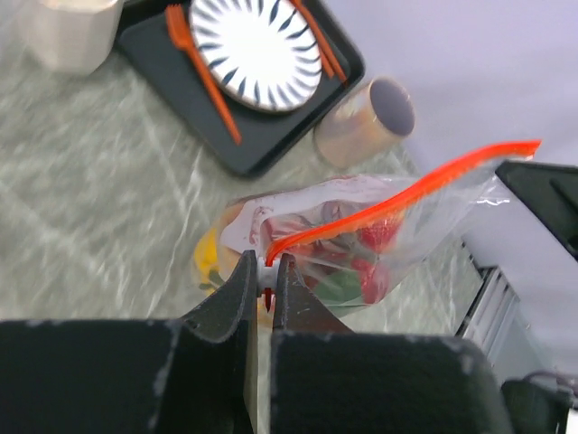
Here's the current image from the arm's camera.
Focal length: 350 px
A string stretched from the surface at (506, 146) to the surface at (561, 315) would measure 23.8 in.
Along the camera's viewing axis, the surface at (506, 146) is 10.0 in out.
The surface at (408, 50) sits deeper in the scene than the surface at (19, 251), by 11.1 in.
Measured in 3D, the distance from the surface at (408, 50) to the surface at (179, 174) is 17.3 in.
